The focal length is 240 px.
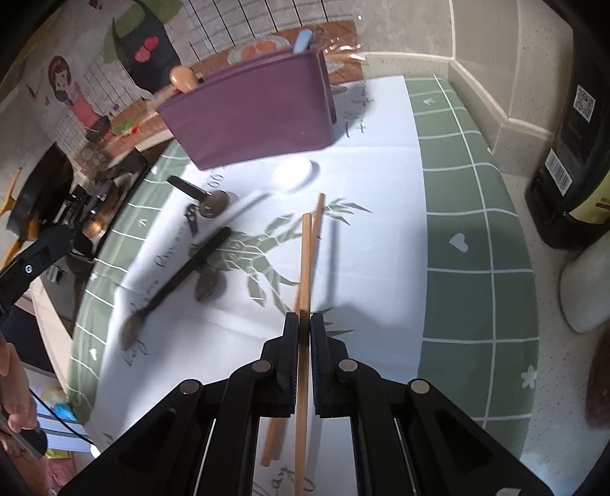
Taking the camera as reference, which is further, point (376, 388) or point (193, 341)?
point (193, 341)

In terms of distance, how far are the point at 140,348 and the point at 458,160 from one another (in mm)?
342

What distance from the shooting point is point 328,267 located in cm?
16.4

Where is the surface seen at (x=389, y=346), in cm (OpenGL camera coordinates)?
(5.1, -5.2, -12.7)

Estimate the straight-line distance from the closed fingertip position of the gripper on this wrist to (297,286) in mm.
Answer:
39

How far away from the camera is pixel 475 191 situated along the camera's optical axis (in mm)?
144

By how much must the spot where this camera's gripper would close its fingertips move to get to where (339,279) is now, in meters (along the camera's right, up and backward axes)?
(0.022, 0.023, -0.028)

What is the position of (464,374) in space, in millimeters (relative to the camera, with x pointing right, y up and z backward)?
(94, -67, -101)

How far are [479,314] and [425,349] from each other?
0.139ft

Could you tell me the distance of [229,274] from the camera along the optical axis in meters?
0.184

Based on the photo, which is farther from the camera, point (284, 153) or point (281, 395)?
point (284, 153)

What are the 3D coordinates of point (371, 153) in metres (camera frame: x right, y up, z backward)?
(0.065, 0.102, -0.205)

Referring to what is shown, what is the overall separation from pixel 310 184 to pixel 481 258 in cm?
15.6

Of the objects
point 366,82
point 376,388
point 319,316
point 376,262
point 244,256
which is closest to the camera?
point 376,388

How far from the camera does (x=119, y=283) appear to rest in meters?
0.215

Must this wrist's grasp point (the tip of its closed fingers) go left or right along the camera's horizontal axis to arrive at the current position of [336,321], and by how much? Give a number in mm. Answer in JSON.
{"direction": "right", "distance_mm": 19}

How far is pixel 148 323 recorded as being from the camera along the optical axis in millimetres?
182

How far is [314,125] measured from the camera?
0.198 meters

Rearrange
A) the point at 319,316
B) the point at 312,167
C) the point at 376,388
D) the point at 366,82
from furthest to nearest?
the point at 366,82
the point at 312,167
the point at 319,316
the point at 376,388

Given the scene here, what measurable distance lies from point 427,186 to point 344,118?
147mm

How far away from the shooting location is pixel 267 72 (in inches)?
5.91

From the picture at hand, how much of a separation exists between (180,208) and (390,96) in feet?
1.003

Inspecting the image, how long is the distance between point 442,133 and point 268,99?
6.82 inches

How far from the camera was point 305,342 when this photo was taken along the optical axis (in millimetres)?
125

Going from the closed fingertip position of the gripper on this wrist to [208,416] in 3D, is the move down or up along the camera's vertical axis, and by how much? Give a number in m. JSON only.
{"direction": "down", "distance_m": 0.017}

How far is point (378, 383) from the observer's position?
68 millimetres

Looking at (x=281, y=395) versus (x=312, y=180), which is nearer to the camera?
(x=281, y=395)
